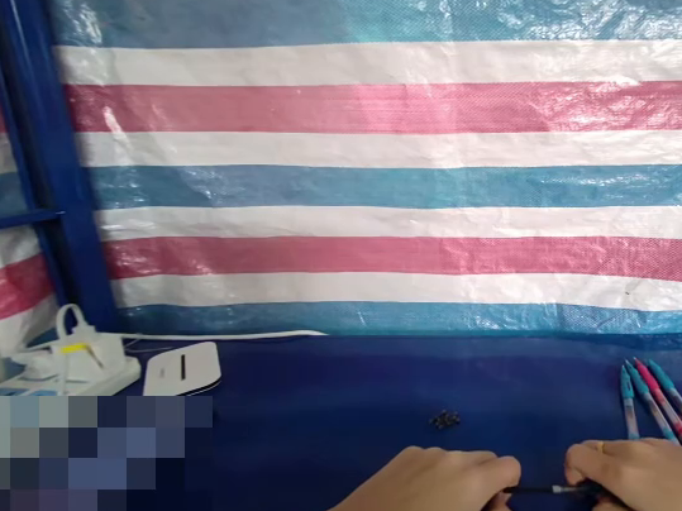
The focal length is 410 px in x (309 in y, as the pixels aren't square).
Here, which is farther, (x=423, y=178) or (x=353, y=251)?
(x=353, y=251)

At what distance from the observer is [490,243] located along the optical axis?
53.6 centimetres

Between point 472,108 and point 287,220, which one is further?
point 287,220

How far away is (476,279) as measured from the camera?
568 mm

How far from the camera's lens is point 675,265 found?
0.429 metres

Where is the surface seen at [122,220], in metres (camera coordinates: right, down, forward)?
(-0.278, -0.073, 0.700)

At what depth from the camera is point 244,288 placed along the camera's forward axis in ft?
2.294

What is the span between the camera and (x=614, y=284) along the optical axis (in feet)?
1.591

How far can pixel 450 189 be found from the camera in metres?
0.505

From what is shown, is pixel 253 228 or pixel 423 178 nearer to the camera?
pixel 423 178

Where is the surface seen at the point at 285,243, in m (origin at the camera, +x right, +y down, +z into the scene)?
(-0.072, -0.025, 0.647)

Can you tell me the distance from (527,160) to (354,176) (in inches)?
8.99

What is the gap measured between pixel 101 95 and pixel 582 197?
63.2cm

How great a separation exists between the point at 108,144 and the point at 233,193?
6.56 inches

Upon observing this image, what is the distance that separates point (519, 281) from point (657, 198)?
0.244 m

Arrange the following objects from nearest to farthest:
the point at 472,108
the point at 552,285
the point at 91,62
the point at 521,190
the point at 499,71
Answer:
the point at 499,71 < the point at 472,108 < the point at 521,190 < the point at 552,285 < the point at 91,62

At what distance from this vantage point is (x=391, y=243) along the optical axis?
591 mm

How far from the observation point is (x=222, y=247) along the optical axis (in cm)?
68.3

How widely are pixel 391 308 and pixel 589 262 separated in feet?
0.982

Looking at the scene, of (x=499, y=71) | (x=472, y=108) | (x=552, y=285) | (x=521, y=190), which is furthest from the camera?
(x=552, y=285)

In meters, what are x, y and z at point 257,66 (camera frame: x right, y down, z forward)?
(-0.105, -0.301, 0.516)

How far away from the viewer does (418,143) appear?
1.567 feet

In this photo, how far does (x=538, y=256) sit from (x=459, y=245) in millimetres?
112
